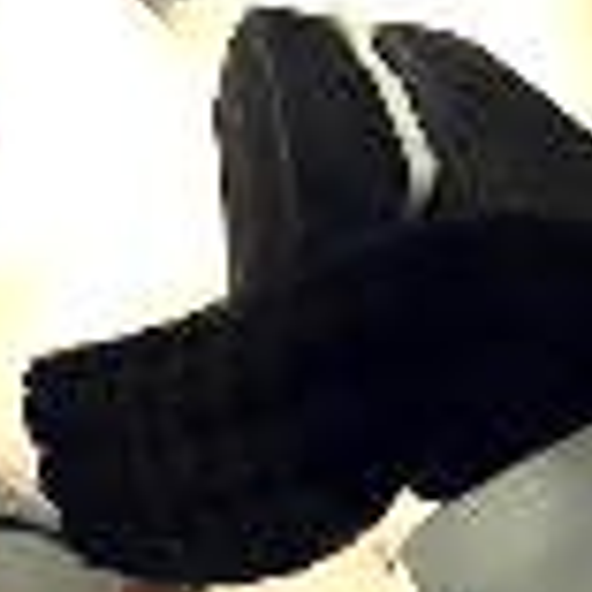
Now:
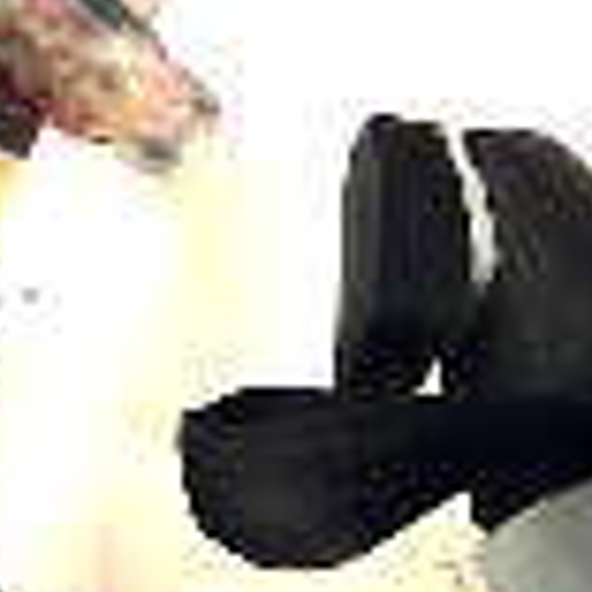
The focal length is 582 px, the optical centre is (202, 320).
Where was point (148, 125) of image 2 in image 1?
out of view
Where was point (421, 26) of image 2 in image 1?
out of view
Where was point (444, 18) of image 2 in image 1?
out of view
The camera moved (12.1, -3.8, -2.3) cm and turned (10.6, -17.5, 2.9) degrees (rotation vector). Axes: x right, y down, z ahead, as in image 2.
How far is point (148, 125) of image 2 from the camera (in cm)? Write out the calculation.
Same point in image 1: out of view, so can't triangulate
Depth ≈ 40.5 cm
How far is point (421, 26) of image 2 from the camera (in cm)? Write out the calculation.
Same point in image 1: out of view, so can't triangulate
Depth ≈ 29.0 cm
